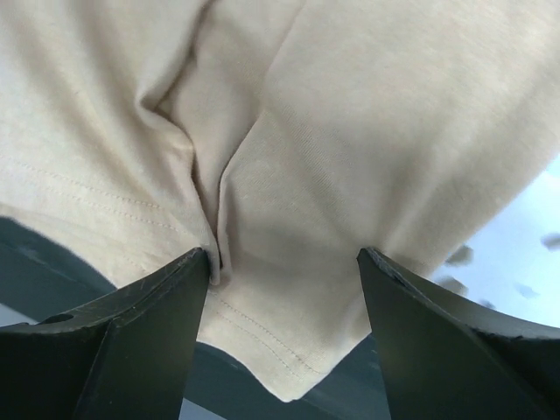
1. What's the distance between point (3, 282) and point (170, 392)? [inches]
about 6.1 inches
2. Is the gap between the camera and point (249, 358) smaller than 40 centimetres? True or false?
true
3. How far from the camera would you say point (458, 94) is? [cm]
about 11.4 centimetres
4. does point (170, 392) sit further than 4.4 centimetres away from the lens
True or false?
true
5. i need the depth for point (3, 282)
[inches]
about 7.6 inches
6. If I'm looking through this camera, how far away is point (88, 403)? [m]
about 0.065 metres
